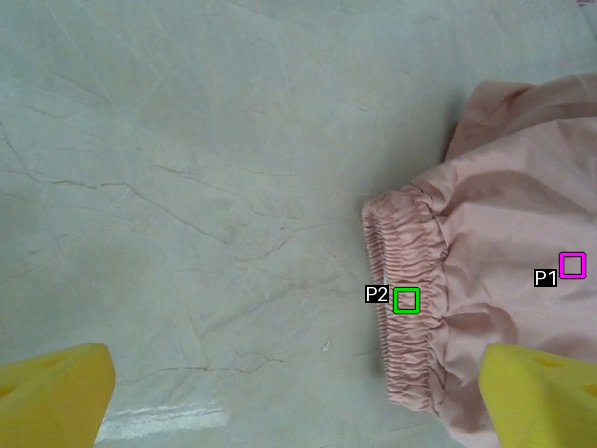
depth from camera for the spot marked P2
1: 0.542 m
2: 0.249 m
2: 0.249 m
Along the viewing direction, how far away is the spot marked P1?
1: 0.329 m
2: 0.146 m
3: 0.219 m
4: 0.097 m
3: 0.219 m
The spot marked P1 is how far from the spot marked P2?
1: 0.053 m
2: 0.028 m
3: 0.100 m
3: 0.100 m
